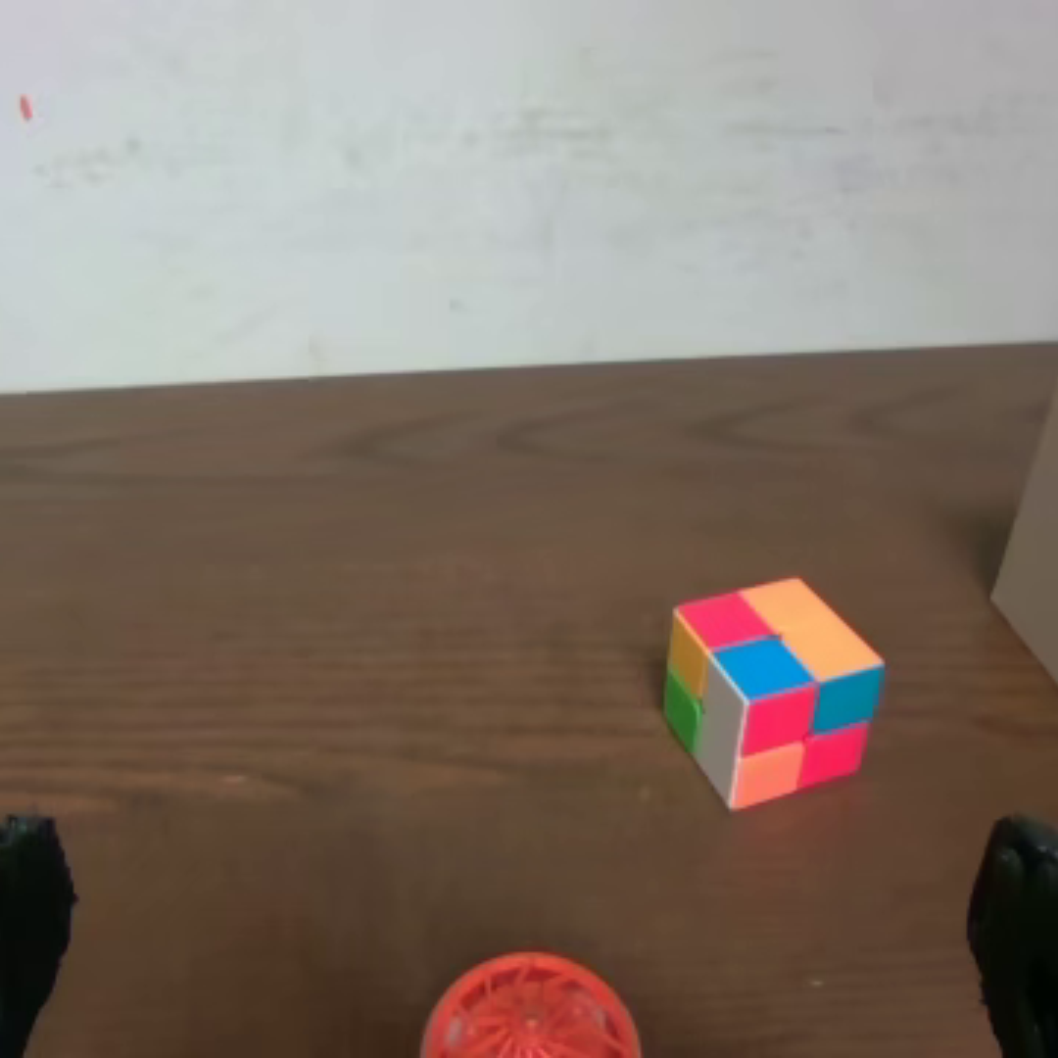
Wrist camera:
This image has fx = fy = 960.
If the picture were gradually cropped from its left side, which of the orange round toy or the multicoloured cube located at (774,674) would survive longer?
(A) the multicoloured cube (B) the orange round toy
(A)
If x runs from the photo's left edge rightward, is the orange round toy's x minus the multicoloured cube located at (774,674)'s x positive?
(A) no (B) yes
(A)
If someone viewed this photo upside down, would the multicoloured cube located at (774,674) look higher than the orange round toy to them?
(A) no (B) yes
(A)
